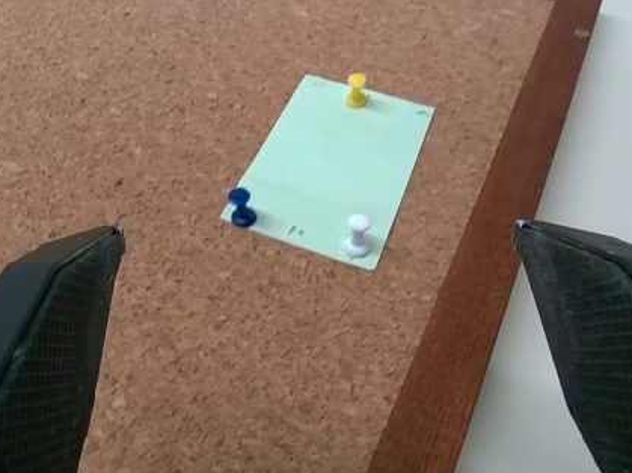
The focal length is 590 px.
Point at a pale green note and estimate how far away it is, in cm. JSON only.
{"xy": [340, 167], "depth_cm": 19.9}
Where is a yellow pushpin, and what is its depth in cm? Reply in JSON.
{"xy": [358, 92], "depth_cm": 21.3}
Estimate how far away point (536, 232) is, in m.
0.10
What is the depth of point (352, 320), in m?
0.16
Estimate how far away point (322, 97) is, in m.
0.22
